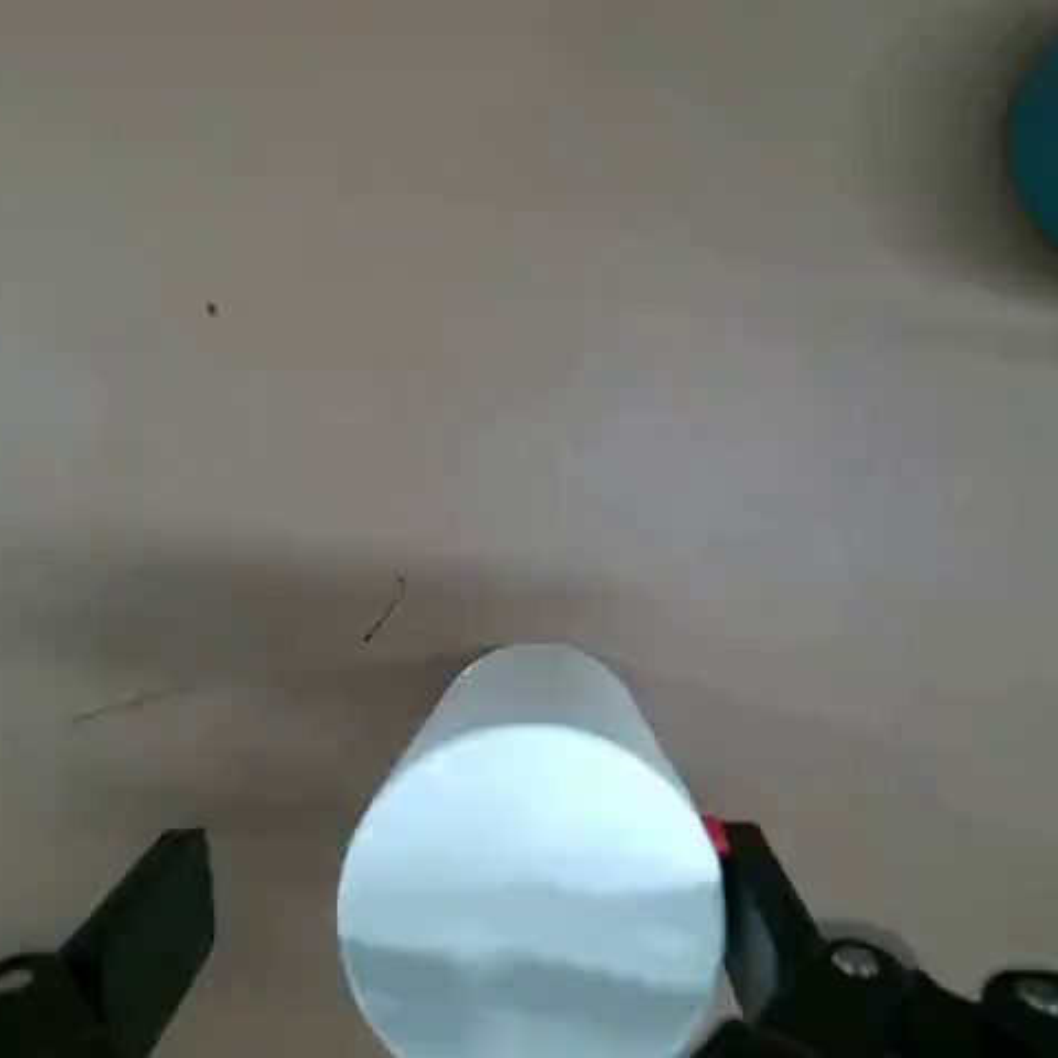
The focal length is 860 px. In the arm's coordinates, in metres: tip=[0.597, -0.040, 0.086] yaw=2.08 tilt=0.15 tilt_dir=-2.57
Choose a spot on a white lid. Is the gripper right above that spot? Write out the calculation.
White lid: at (532, 871)
Spot straight below the gripper: (469, 831)
Error right in the image ≈ 0.012 m
Error up in the image ≈ 0.005 m (measured in the arm's xy plane; from this camera angle, the point appears below the landing spot)
Image right, in the arm's axes = (cos(yaw), sin(yaw)) = (cos(2.08), sin(2.08)) = (-0.487, 0.873)
Image up, in the arm's axes = (-sin(yaw), cos(yaw)) = (-0.873, -0.487)
Move = error right × image right + error up × image up = 0.012 × (-0.487, 0.873) + 0.005 × (-0.873, -0.487) = (-0.010, 0.008) m
Target = tip + move = (0.597, -0.040) + (-0.010, 0.008) = (0.587, -0.032) m
Distance to move = √((-0.010)² + 0.008²) = 0.013 m
Lined up (within 0.02 m)? 0.013 < 0.02, so yes
